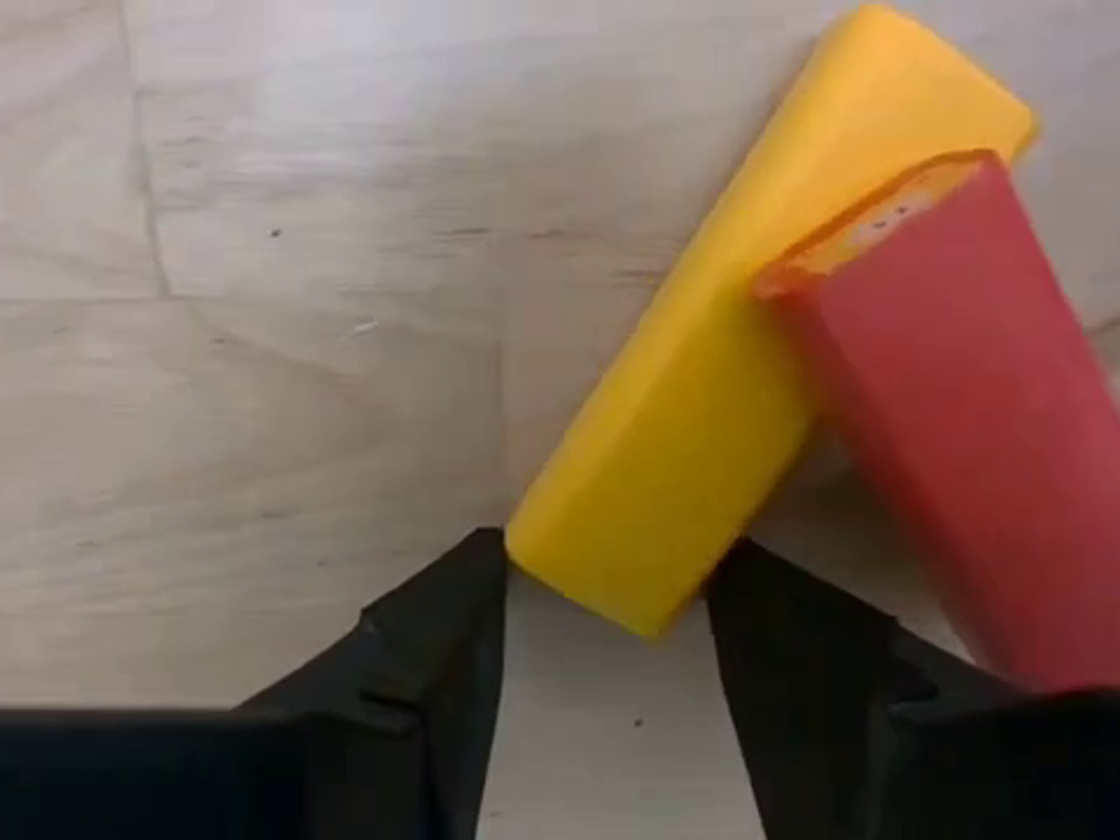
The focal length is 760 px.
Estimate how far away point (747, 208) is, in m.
0.084
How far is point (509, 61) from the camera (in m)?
0.090
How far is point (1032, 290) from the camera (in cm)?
7.2
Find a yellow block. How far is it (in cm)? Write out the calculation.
Pixel: (684, 435)
Endpoints: (557, 590), (956, 49)
Span in pixels = √((956 - 557)² + (590 - 49)²) = 672 px
True span ≈ 7.4 cm
Depth = focal length × true span / span in pixels = 760 × 7.4 / 672 = 8.4 cm
